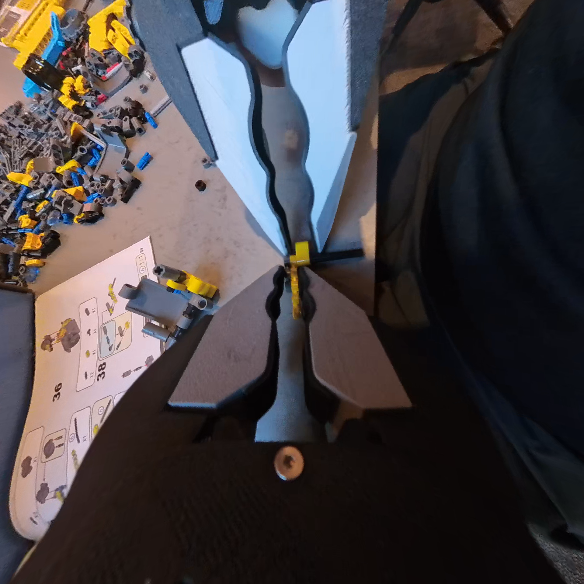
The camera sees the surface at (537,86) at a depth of 117mm.
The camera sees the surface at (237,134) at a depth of 112mm.
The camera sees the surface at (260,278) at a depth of 118mm.
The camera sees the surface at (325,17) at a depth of 88mm.
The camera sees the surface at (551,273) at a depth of 113mm.
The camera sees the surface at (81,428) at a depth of 162mm.
